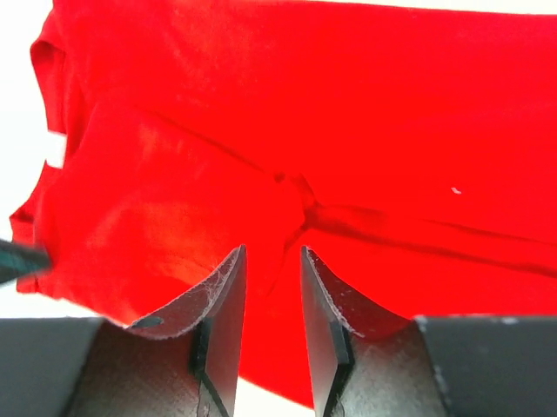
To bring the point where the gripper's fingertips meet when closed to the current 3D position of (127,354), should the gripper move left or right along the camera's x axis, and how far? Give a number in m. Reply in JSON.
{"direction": "left", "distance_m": 0.016}

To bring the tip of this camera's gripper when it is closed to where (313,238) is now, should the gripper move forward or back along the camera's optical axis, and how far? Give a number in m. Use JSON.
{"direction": "forward", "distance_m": 0.054}

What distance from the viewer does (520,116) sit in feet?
0.548

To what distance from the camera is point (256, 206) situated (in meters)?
0.211

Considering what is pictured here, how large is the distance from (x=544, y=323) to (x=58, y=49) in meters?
0.333

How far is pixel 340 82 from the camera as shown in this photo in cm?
19.5

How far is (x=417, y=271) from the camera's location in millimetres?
185

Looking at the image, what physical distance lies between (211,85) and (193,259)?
11.5cm

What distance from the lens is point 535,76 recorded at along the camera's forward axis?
0.164 metres

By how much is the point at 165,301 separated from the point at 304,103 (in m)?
0.159

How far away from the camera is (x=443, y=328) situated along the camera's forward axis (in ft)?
0.110

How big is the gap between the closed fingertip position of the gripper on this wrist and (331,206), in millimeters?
65

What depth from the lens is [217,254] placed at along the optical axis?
0.218m

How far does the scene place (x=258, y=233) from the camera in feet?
0.692

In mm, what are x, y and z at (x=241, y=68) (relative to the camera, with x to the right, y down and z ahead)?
(-23, -90, 217)

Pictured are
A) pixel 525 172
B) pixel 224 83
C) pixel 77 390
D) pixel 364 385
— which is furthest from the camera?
pixel 224 83

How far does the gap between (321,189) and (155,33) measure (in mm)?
163

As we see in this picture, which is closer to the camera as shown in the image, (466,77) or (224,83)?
(466,77)

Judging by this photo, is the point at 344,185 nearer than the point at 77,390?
No

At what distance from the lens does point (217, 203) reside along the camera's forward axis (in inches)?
8.57

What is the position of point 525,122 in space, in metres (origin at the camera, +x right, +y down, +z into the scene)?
(0.123, -0.043, 0.166)

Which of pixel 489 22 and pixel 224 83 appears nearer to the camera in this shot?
pixel 489 22

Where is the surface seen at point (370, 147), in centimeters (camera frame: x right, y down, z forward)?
(5.2, -3.5, 19.0)

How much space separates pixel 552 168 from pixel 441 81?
0.223ft

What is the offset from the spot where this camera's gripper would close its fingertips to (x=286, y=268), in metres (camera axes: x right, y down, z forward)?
(0.008, 0.016, 0.059)

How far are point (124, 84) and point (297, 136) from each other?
0.139 meters

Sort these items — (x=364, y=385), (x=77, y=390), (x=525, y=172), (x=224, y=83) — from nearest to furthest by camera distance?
(x=77, y=390) → (x=364, y=385) → (x=525, y=172) → (x=224, y=83)
